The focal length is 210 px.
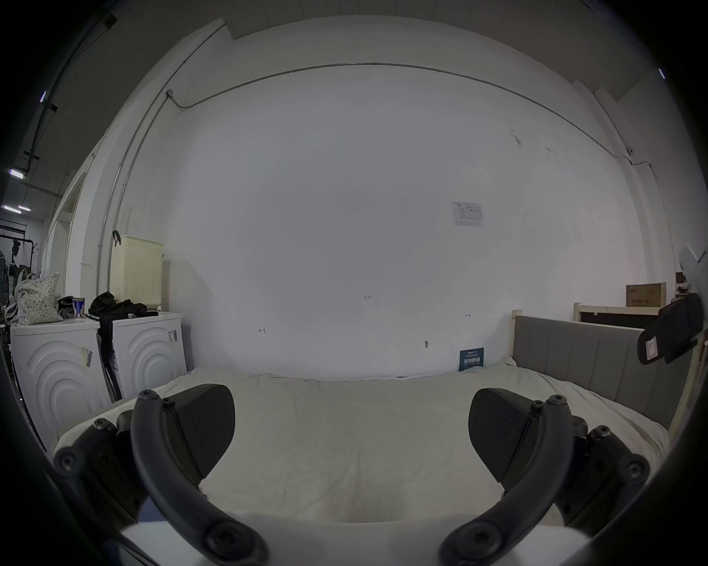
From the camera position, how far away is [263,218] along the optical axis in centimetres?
122.4

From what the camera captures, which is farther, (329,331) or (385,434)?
(329,331)

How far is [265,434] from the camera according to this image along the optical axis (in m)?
0.540

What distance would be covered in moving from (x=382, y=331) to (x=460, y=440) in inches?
29.04

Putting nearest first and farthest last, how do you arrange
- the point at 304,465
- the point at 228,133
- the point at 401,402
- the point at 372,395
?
the point at 304,465 → the point at 401,402 → the point at 372,395 → the point at 228,133

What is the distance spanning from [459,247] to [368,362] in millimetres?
878

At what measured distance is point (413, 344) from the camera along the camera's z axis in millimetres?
1154

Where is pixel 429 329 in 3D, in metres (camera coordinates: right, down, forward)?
(0.439, 0.265, 1.156)

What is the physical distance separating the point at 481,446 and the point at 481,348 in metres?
1.342

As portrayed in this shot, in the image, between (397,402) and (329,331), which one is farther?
(329,331)

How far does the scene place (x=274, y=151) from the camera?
1245 mm

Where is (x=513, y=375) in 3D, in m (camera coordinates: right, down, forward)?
(0.840, 0.481, 0.830)

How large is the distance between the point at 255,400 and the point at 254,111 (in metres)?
2.120

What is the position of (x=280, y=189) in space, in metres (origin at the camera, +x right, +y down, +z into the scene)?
(-0.485, -0.616, 1.229)

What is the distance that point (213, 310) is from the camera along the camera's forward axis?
1210mm

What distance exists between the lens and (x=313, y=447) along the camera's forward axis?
50.4cm

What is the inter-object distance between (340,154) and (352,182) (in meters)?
0.242

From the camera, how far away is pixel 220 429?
67 millimetres

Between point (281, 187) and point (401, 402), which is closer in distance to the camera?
point (401, 402)

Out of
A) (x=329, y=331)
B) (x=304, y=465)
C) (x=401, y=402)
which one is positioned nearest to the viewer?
(x=304, y=465)

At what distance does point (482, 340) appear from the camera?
113.8 cm

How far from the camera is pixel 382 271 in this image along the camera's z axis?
3.883 ft

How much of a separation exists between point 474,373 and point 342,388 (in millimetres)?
738
